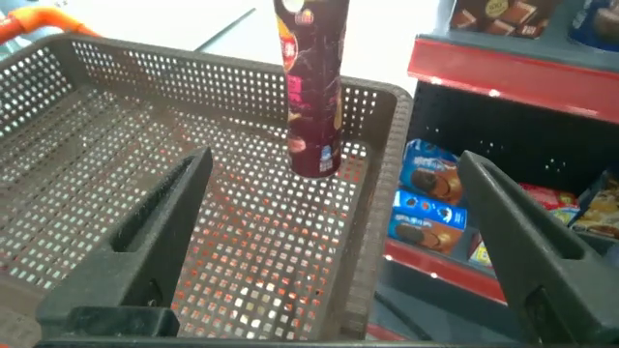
[request] Between the point at (x=484, y=281) and the point at (x=282, y=291), which is at greater depth? Answer in JSON.
[reply] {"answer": "point at (x=484, y=281)"}
[request] I want to know how far the point at (x=266, y=76) is from the camera. In metres, please. Answer in JSON.
[reply] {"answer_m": 0.385}
[request] Which is nearer to the camera, would you say: the point at (x=251, y=68) or the point at (x=297, y=279)? Answer in JSON.
[reply] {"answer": "point at (x=297, y=279)"}
